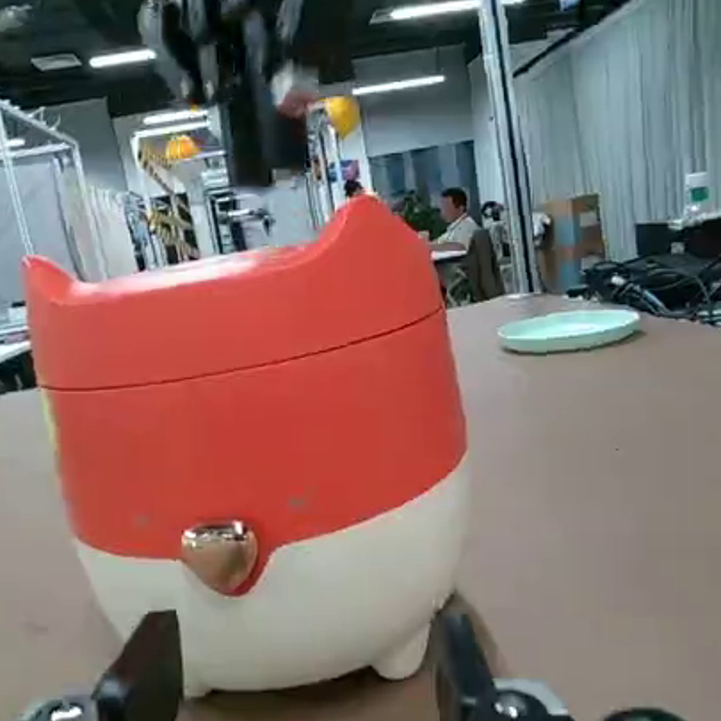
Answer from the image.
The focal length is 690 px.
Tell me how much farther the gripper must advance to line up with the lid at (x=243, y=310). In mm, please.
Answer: 67
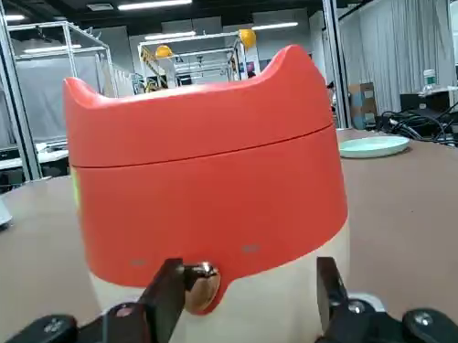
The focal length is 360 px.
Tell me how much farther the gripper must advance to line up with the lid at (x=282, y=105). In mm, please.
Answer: 24
